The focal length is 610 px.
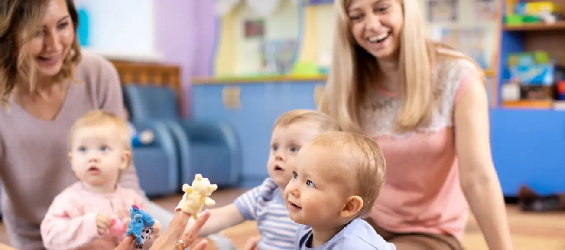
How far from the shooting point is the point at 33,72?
5.23ft

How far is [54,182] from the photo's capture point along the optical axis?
1774 mm

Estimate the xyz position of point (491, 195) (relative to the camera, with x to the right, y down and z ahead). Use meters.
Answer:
(0.50, 0.17, 1.46)

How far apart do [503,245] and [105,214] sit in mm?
961

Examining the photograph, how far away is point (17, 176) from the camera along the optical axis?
5.70ft

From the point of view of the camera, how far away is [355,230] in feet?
3.74

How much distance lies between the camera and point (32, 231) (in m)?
1.78

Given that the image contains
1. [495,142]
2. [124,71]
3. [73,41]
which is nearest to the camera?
[73,41]

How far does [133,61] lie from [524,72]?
297cm

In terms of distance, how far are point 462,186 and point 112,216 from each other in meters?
0.88

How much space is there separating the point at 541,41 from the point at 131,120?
304cm

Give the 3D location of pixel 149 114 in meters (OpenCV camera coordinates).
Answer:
(-1.05, -0.08, 4.79)

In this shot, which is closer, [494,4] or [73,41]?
[73,41]

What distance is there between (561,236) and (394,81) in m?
1.90

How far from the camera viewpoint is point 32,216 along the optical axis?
1.77m

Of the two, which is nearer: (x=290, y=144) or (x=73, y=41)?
(x=290, y=144)

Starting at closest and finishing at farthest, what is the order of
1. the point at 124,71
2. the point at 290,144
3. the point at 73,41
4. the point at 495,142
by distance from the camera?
the point at 290,144, the point at 73,41, the point at 495,142, the point at 124,71

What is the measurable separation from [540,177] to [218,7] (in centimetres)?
296

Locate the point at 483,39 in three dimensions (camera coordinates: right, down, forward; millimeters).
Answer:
(1504, -640, 4543)

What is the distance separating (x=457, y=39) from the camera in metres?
4.59

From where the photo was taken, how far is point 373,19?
5.28ft

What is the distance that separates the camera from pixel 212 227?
4.86 feet

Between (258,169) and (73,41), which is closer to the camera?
(73,41)
